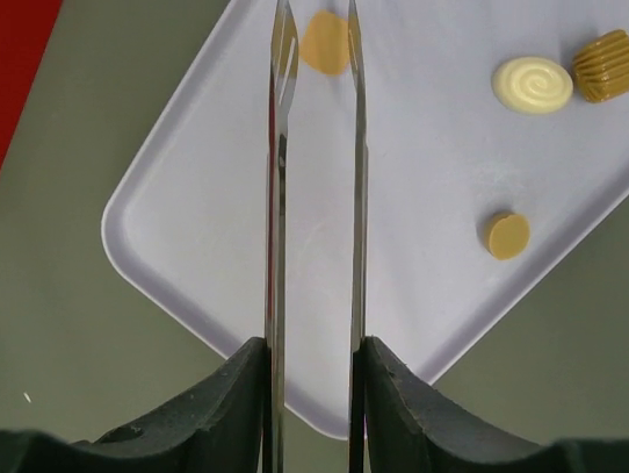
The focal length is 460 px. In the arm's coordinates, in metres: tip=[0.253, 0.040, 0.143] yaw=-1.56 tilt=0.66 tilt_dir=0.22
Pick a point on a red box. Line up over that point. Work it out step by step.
Red box: pixel (2, 35)
Going straight down, the gripper lands at: (351, 268)
Gap right in the picture ≈ -0.183 m
Gap up in the picture ≈ 0.125 m
Picture right, in the arm's axes = (cos(yaw), sin(yaw)) = (cos(-1.56), sin(-1.56)) = (0.011, -1.000)
Picture up, in the arm's axes = (-sin(yaw), cos(yaw)) = (1.000, 0.011)
Move = gap right · picture right + gap up · picture up = -0.183 · (0.011, -1.000) + 0.125 · (1.000, 0.011) = (0.123, 0.184) m
New position = tip + move = (0.253, 0.040) + (0.123, 0.184) = (0.376, 0.224) m
Distance to move = √(0.123² + 0.184²) = 0.221 m
Lined up to begin with (within 0.02 m)? 0.221 ≥ 0.02, so no
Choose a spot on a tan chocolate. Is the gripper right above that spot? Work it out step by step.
Tan chocolate: pixel (606, 66)
Going straight down, the gripper lands at: (351, 268)
Gap right in the picture ≈ 0.117 m
Gap up in the picture ≈ 0.104 m
Picture right, in the arm's axes = (cos(yaw), sin(yaw)) = (cos(-1.56), sin(-1.56)) = (0.011, -1.000)
Picture up, in the arm's axes = (-sin(yaw), cos(yaw)) = (1.000, 0.011)
Move = gap right · picture right + gap up · picture up = 0.117 · (0.011, -1.000) + 0.104 · (1.000, 0.011) = (0.105, -0.116) m
New position = tip + move = (0.253, 0.040) + (0.105, -0.116) = (0.358, -0.076) m
Distance to move = √(0.105² + (-0.116)²) = 0.156 m
Lined up (within 0.02 m)? 0.156 ≥ 0.02, so no
